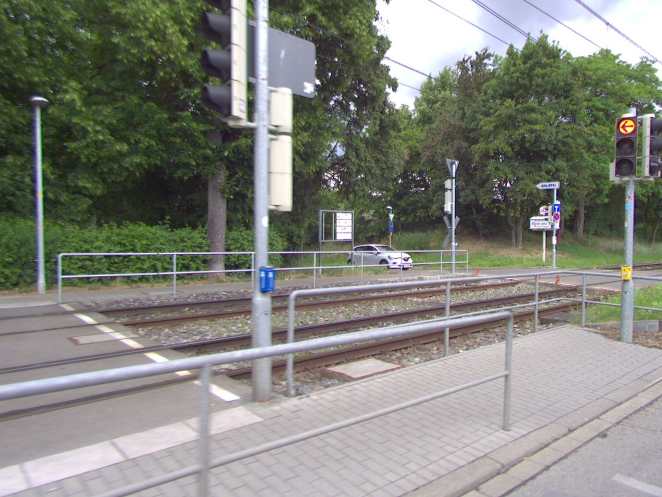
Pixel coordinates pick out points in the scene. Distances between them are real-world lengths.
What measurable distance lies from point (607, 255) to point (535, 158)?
8360mm

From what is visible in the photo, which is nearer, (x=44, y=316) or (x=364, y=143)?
(x=44, y=316)

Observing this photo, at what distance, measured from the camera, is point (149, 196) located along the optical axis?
15.3m

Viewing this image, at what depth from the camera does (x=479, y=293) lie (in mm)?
12677

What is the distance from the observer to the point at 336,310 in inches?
381

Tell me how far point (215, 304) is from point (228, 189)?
4714mm

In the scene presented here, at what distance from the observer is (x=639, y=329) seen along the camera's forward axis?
6.94m

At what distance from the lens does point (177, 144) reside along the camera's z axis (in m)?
13.2

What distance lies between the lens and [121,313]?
9.13 meters

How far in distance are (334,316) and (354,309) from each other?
1044 millimetres

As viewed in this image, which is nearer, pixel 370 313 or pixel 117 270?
pixel 370 313

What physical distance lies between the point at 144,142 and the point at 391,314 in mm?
7963

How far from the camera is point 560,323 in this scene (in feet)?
26.0

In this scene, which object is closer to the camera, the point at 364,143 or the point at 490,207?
the point at 364,143

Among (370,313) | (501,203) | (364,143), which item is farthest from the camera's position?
(501,203)

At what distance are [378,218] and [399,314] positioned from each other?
3444 centimetres

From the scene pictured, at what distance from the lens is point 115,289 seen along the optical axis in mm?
11263

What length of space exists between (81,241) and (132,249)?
47.5 inches

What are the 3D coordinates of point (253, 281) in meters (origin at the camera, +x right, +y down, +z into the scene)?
(-2.17, 0.89, 13.59)

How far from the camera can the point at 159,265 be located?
510 inches

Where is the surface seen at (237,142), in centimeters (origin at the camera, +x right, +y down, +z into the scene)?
(-264, -286, 1353)

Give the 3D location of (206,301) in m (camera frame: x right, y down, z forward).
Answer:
(-2.63, 1.10, 10.34)

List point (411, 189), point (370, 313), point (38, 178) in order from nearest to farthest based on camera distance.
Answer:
point (370, 313) < point (38, 178) < point (411, 189)
